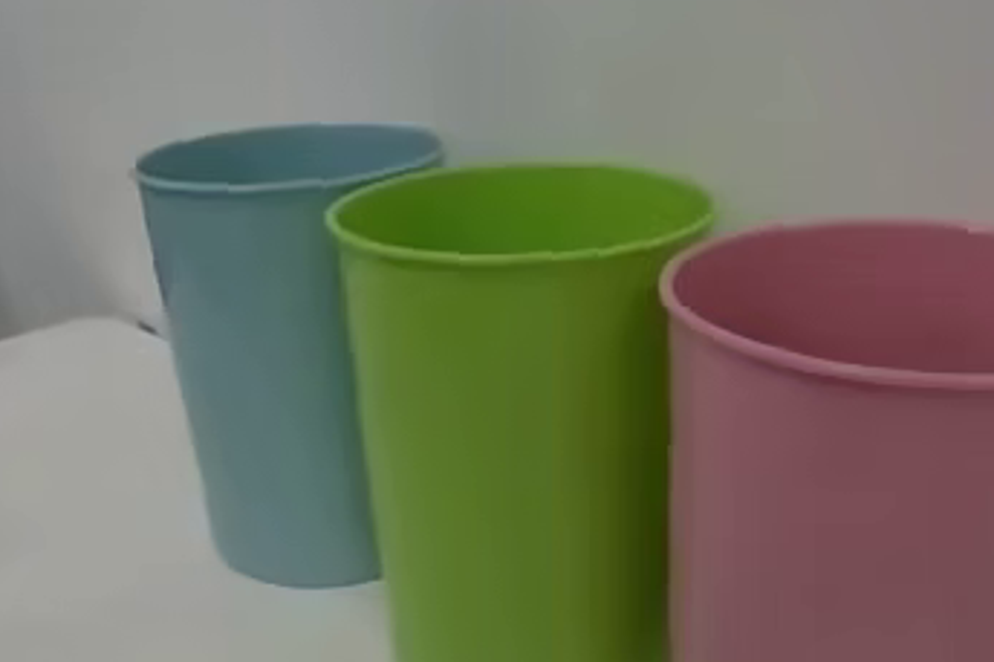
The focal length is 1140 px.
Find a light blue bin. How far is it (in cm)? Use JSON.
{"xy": [278, 362], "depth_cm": 55.6}
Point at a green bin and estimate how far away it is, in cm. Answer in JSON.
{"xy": [518, 449], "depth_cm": 44.2}
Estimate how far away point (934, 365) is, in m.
0.45
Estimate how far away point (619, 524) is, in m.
0.47
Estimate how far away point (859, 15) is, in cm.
44.6
